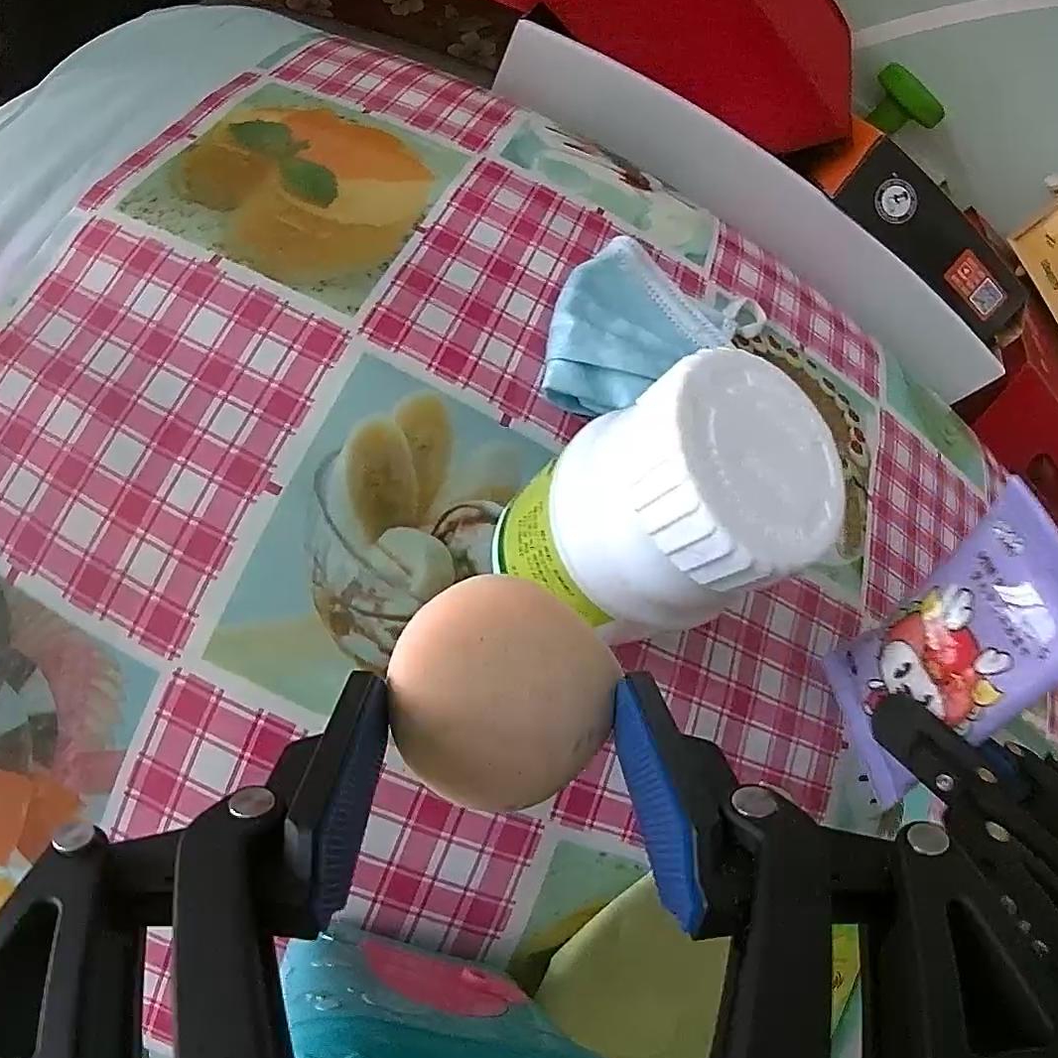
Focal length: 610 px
Cutting a taut straight cable from the camera to each object, which object, the tan ball or the blue mask, gets the shorter cable?
[A] the tan ball
[B] the blue mask
=> [A]
With two side-by-side cameras at this spot, which would have the bigger pixel offset between views: the tan ball or the blue mask?
[A] the tan ball
[B] the blue mask
=> [A]
